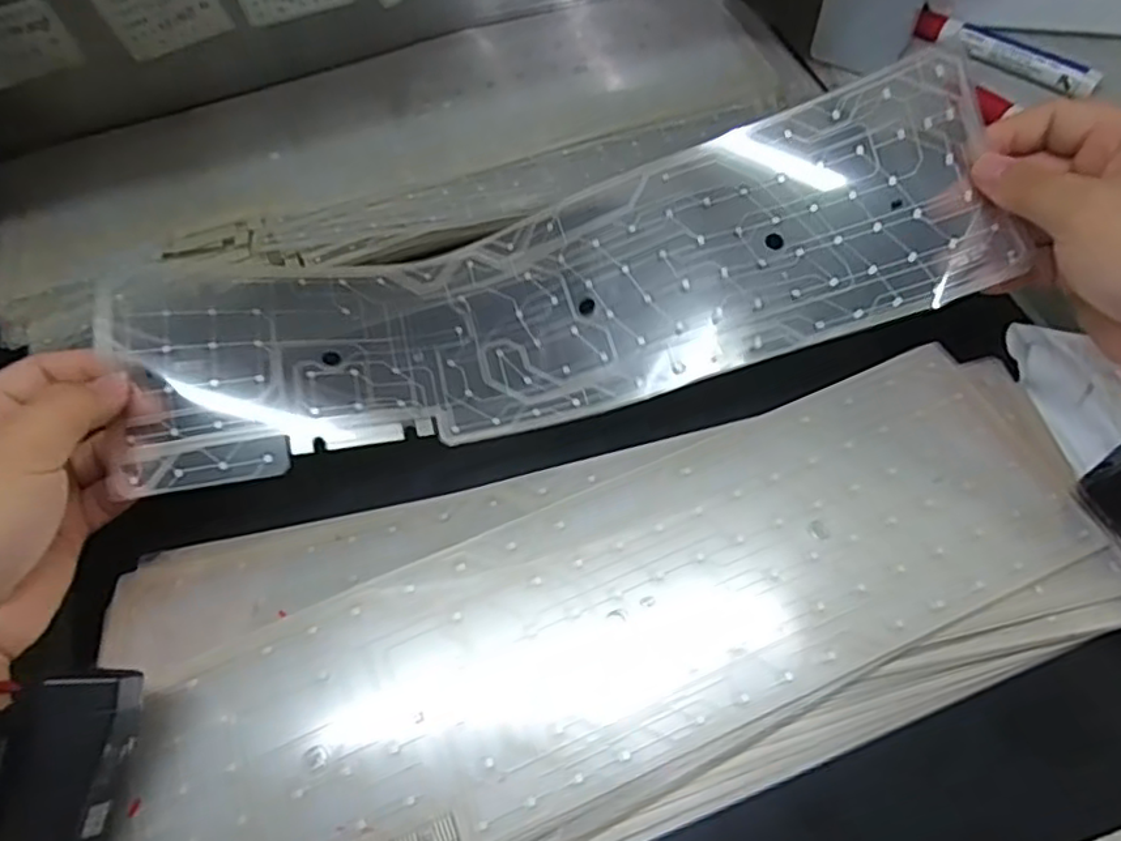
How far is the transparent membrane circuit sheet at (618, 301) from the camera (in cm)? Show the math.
Edges: (123, 472), (1002, 218)
Physical size ≈ 42.1 cm
Size in the image = √((1002 − 123)² + (472 − 218)²) = 915 px
Focal length ≈ 730 px
Depth = focal length × physical size / size in the image = 730 × 42.1 / 915 = 33.6 cm
